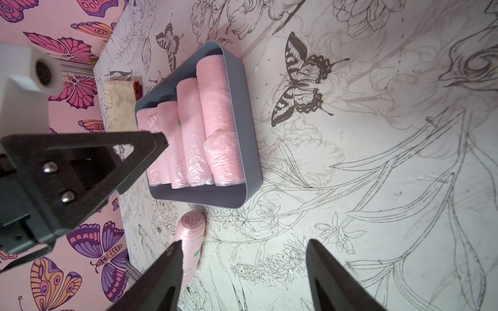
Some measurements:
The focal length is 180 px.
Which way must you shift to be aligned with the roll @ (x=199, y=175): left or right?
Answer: I'm going with left.
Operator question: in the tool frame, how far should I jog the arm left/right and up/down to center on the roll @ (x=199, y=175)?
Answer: The in-plane displacement from the gripper axis to the roll @ (x=199, y=175) amounts to 6 centimetres left and 4 centimetres down.
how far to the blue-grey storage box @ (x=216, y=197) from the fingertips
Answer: The fingertips are 17 centimetres from the blue-grey storage box @ (x=216, y=197).
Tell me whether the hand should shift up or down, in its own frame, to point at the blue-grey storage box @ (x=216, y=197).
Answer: In gripper coordinates, the vertical direction toward the blue-grey storage box @ (x=216, y=197) is down.
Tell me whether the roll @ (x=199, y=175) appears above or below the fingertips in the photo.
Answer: In the photo, the roll @ (x=199, y=175) is above the fingertips.
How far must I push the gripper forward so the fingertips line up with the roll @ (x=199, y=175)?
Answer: Close to 14 centimetres.
